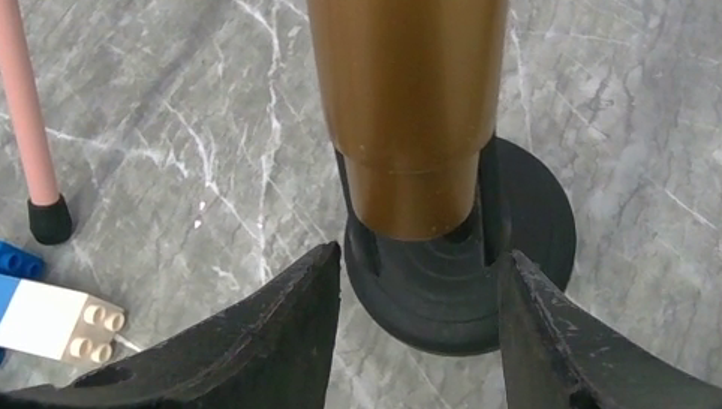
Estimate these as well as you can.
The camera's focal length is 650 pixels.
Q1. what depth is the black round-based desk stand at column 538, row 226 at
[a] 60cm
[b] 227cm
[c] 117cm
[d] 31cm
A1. d

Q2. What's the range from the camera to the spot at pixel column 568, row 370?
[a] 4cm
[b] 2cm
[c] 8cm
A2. c

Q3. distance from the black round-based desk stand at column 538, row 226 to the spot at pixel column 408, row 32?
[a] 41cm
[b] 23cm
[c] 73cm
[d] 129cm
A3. b

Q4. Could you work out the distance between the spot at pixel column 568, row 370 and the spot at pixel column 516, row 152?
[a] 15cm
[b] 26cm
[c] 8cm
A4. b

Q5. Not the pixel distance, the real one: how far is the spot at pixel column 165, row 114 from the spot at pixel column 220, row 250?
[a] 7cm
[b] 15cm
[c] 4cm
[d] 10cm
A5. d

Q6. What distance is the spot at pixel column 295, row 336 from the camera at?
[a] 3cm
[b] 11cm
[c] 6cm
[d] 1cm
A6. b

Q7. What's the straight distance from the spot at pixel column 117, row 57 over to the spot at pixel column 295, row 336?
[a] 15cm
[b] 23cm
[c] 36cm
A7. c

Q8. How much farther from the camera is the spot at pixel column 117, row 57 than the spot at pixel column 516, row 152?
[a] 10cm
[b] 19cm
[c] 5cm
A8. a

